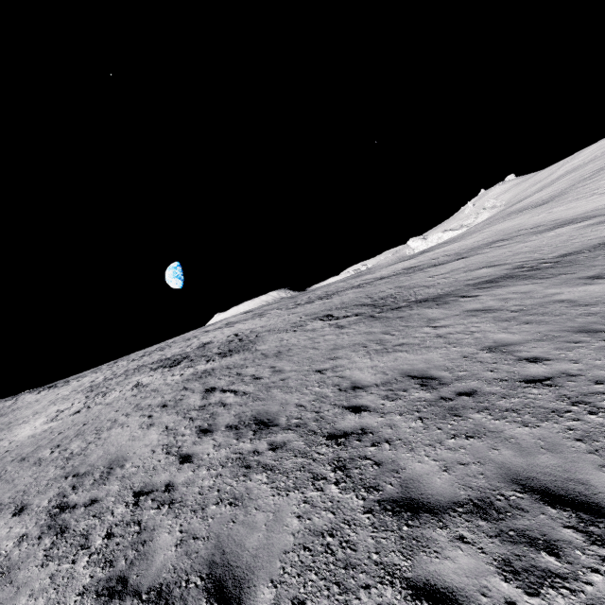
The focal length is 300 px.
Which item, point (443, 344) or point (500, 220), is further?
point (500, 220)

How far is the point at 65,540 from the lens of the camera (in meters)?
5.48

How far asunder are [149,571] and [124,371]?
34.5m

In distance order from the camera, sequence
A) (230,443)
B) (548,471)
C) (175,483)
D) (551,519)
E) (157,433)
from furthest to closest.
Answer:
(157,433), (230,443), (175,483), (548,471), (551,519)

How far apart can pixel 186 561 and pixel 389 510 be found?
9.46 feet

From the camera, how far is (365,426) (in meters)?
6.16

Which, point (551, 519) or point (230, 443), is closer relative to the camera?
point (551, 519)

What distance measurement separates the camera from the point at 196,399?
1134 cm

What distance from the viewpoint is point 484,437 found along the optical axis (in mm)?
4883

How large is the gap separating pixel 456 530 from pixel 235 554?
2831mm

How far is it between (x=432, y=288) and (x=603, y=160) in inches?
2383

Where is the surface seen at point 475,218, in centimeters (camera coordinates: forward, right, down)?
(7806, 4452, -2159)

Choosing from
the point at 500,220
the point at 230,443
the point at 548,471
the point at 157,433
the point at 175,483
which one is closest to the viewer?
the point at 548,471

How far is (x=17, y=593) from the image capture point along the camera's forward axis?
4.59 metres

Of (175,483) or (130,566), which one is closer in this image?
(130,566)

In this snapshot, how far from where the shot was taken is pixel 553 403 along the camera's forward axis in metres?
5.23

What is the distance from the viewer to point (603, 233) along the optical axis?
1847 cm

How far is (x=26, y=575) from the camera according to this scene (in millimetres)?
4910

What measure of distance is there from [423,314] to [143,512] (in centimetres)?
1200

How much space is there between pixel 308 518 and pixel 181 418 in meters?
6.88

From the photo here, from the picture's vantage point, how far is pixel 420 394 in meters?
6.78

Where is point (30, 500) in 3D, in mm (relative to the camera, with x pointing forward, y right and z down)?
(7492, -6731, 4905)

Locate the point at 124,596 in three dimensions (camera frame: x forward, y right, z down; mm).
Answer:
(3939, -2321, 3835)
